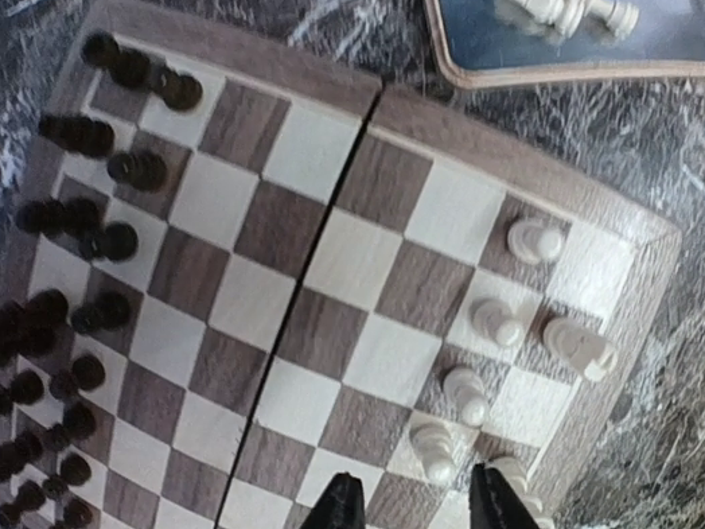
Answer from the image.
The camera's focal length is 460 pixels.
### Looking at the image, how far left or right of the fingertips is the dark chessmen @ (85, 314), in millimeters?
121 mm left

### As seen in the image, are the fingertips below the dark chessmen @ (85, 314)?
Yes

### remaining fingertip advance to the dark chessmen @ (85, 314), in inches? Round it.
Around 2 in

